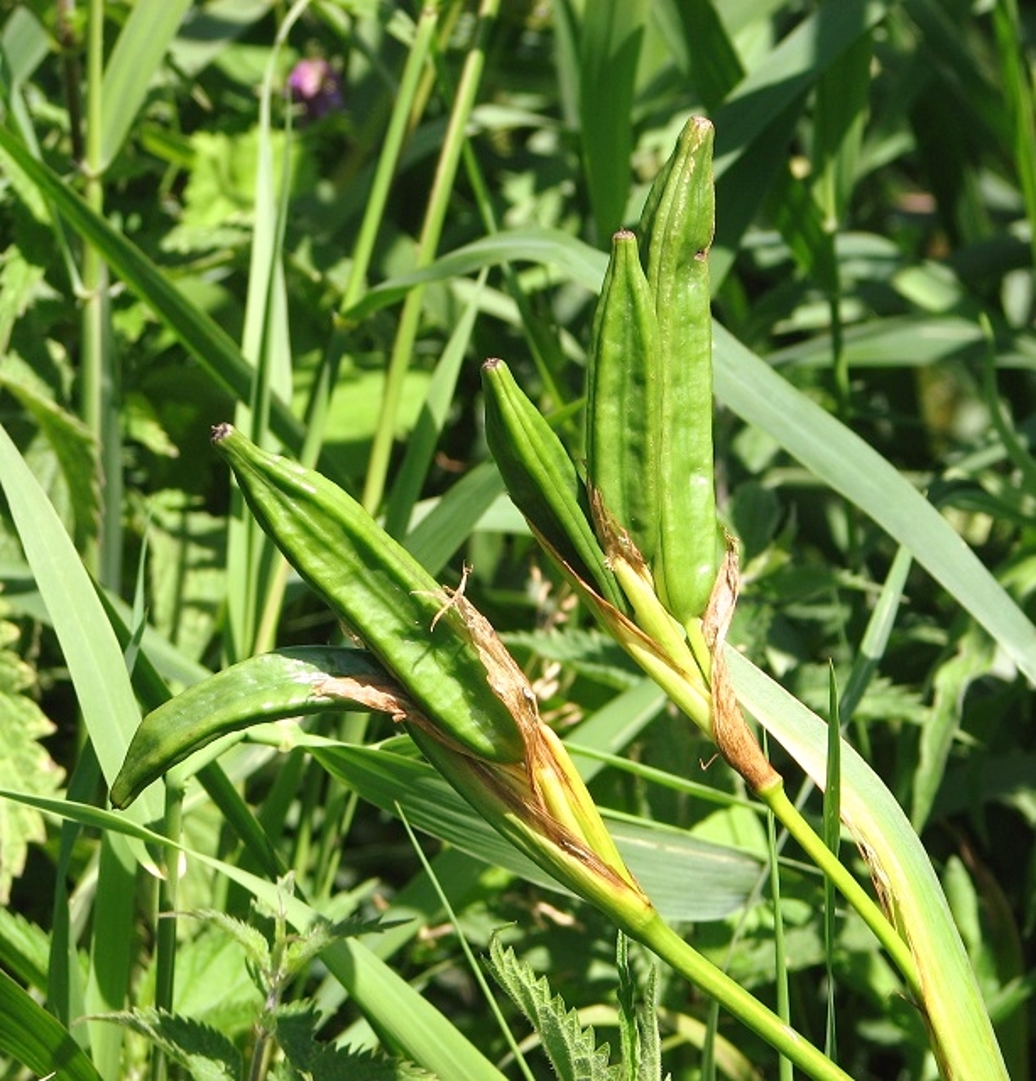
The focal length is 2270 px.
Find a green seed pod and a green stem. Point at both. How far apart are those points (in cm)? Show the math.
Green seed pod: at (681, 370), depth ≈ 33.8 cm
Green stem: at (844, 882), depth ≈ 33.3 cm
Offset in the image plane ≈ 7.9 cm
Depth offset = 33.8 - 33.3 = 0.5 cm
Straight-line distance = sqrt(offset in the image plane^2 + depth offset^2) = sqrt(7.9^2 + 0.5^2) = 7.9 cm
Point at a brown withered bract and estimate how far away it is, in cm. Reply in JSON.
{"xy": [722, 684], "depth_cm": 33.8}
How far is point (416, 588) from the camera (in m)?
0.326
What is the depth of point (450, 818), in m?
0.419
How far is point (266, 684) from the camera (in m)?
0.323
